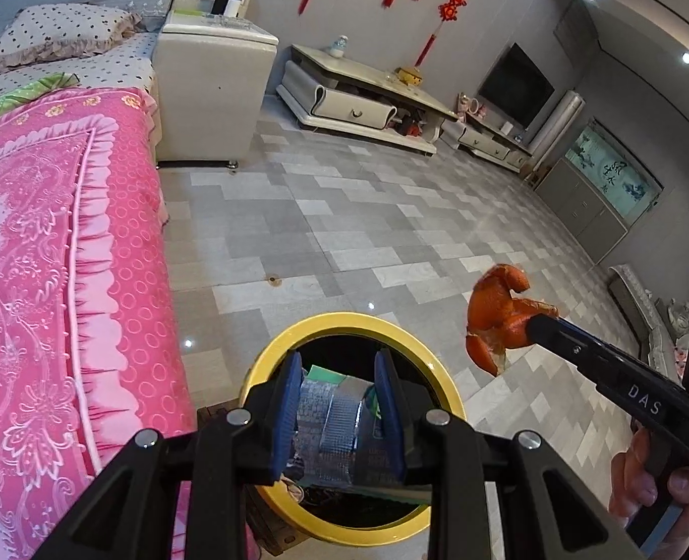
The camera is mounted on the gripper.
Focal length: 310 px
Tell me the distance from the viewpoint to the surface at (495,149). Tell me briefly.
Answer: 341 centimeters or so.
camera to the surface at (401,468) distance pls
Answer in a sentence.
Answer: I'd estimate 7 centimeters.
Kindly provide the distance between the surface at (270,336) and the surface at (428,63). Tell me briefly.
Answer: Just about 289 centimeters.
For the surface at (560,69) and the surface at (452,250), which is farther from the camera? Answer in a sentence.
Answer: The surface at (560,69) lies farther out.
Tell me the distance from the viewpoint to the surface at (423,373). Tell me briefly.
Answer: 39 centimeters.
Which is at less depth: the surface at (270,336) or the surface at (428,63)? Answer in a sentence.
Answer: The surface at (270,336) is closest.
